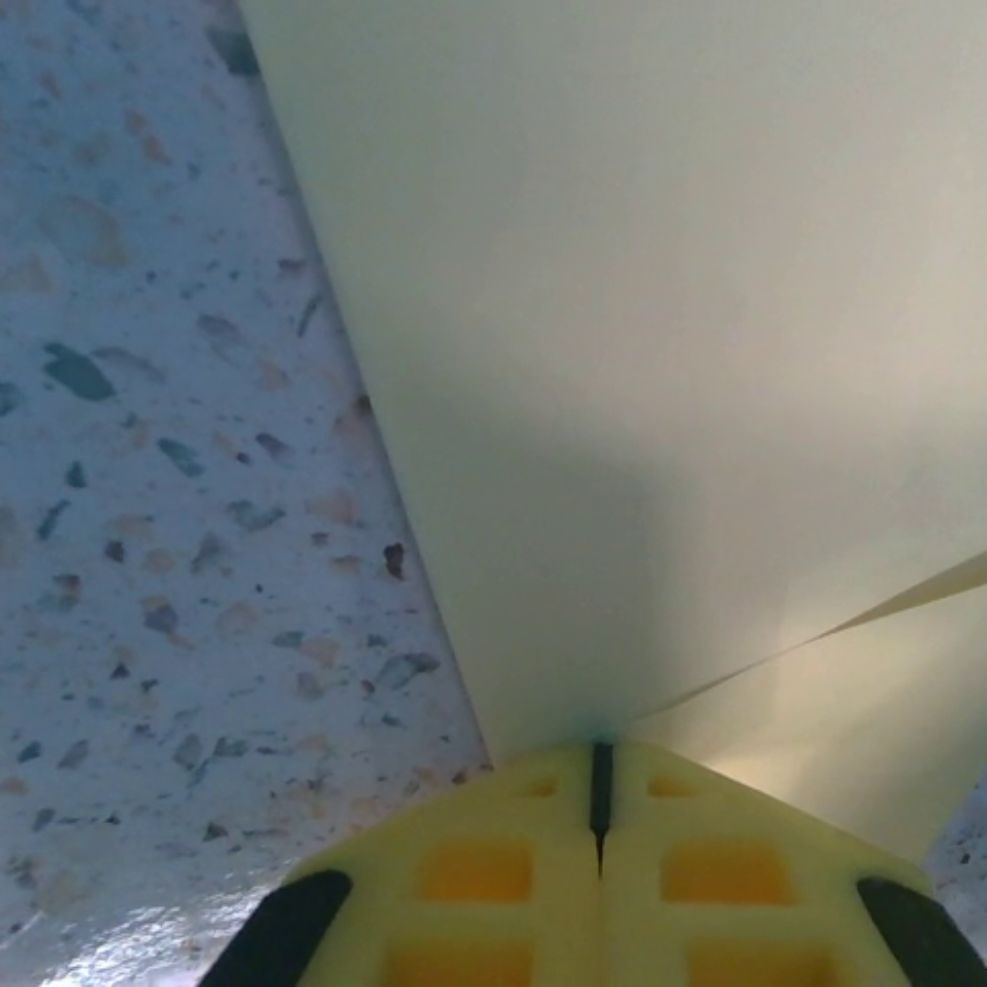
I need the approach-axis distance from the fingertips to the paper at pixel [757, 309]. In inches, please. 0.5 inches.
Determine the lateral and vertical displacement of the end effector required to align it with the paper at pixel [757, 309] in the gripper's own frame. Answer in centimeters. 1.5 centimeters right, then 5.3 centimeters up.
